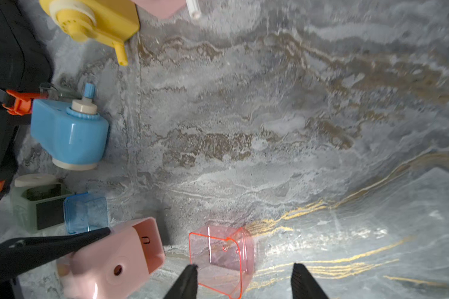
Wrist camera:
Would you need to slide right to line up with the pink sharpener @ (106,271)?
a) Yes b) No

b) No

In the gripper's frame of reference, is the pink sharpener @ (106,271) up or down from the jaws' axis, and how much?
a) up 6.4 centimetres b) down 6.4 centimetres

b) down 6.4 centimetres

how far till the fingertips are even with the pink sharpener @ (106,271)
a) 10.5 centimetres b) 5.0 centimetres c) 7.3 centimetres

b) 5.0 centimetres

